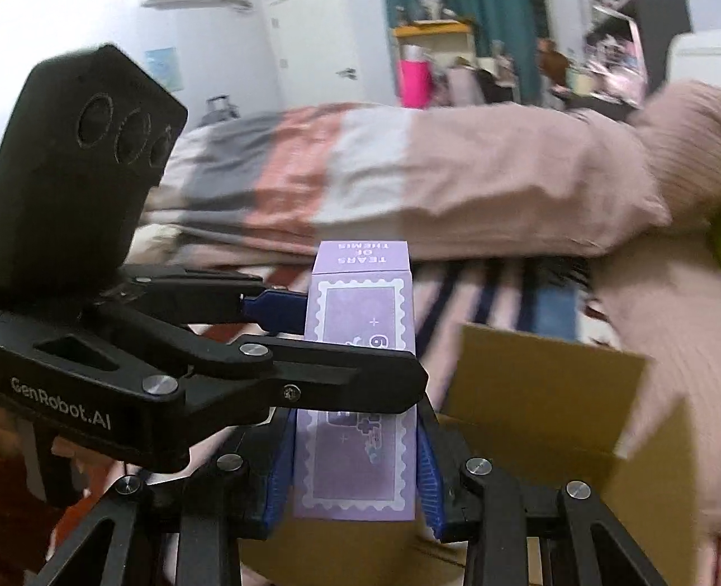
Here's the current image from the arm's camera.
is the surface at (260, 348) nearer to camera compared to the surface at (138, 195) yes
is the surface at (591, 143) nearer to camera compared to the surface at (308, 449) no
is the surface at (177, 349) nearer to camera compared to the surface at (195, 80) yes
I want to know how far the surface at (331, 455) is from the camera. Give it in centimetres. 9.2cm
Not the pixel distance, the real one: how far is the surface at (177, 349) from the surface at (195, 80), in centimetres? 312.3cm
